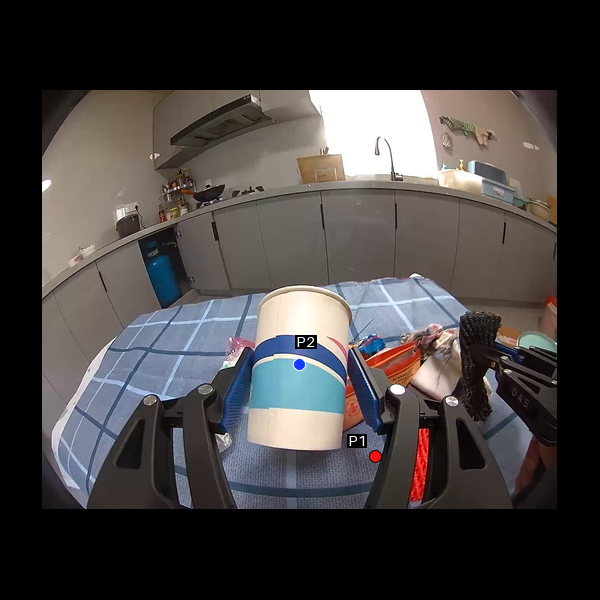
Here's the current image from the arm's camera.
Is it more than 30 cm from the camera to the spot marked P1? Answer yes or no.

No.

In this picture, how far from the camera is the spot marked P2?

8.8 cm.

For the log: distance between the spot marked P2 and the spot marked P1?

16.0 cm.

